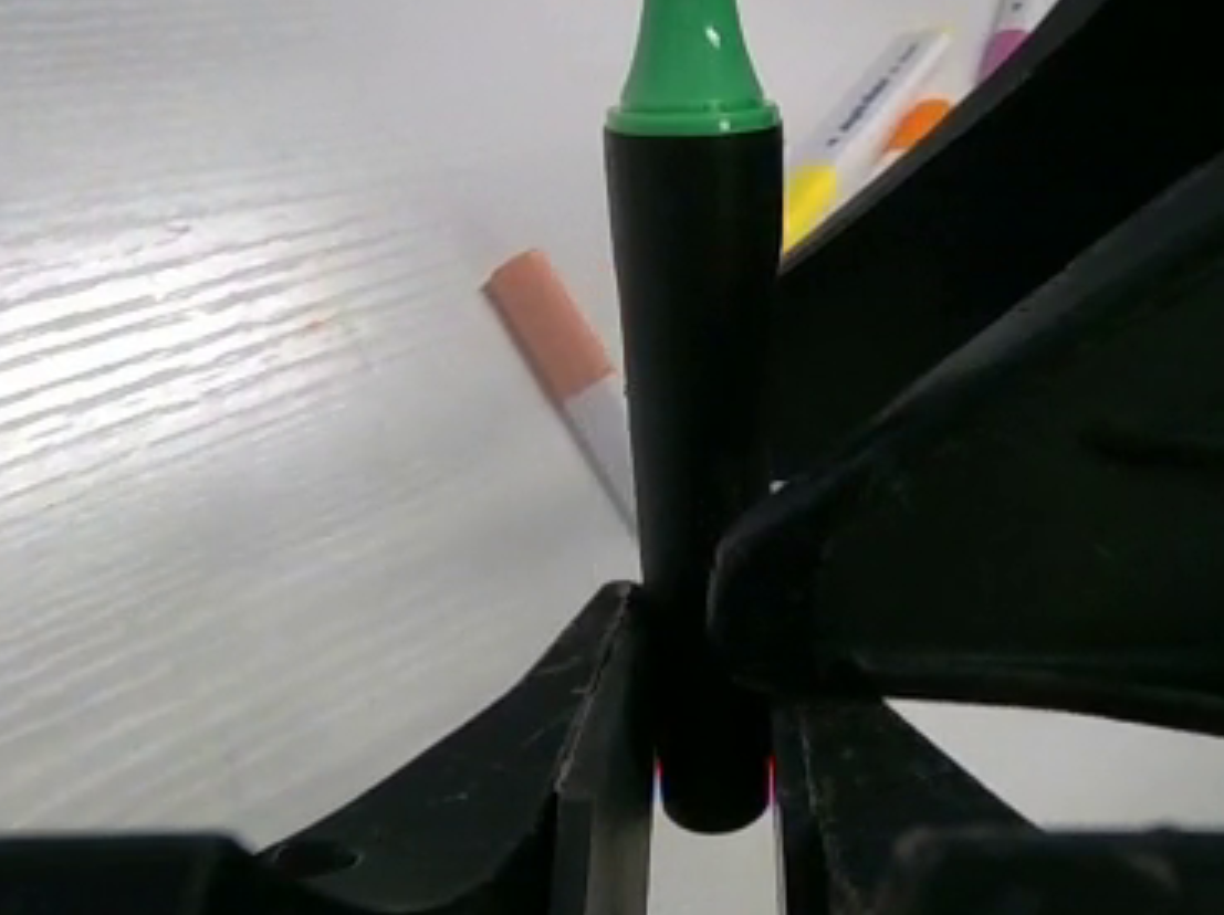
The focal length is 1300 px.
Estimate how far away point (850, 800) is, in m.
0.086
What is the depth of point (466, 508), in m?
0.244
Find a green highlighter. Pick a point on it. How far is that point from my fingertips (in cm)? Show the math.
Where the fingertips would meet: pixel (714, 617), depth ≈ 14.9 cm
Green highlighter: pixel (694, 124), depth ≈ 11.3 cm
Ahead = object depth - fingertip depth = 11.3 - 14.9 = -3.6 cm
Right of the fingertips ≈ 0.0 cm
Down from the fingertips ≈ -4.7 cm
Distance = √(ahead² + right² + down²) = √((-3.6)² + 0.0² + (-4.7)²) = 5.9 cm
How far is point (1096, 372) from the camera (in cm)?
9.9
